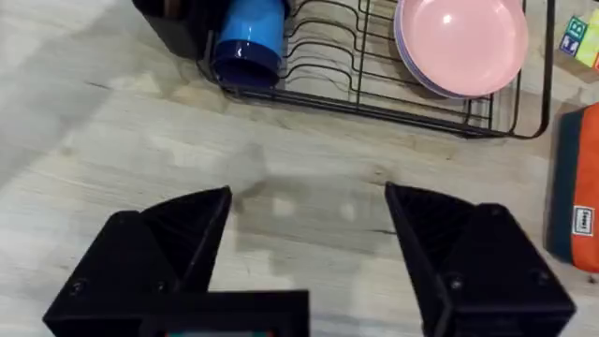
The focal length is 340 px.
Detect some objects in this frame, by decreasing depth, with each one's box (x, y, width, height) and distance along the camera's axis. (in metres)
black wire dish rack: [197, 0, 358, 139]; 0.452 m
pink bowl: [400, 0, 128, 96]; 0.437 m
orange and teal pouch: [547, 103, 52, 169]; 0.436 m
blue cup: [212, 0, 74, 88]; 0.341 m
black utensil holder: [132, 0, 79, 60]; 0.327 m

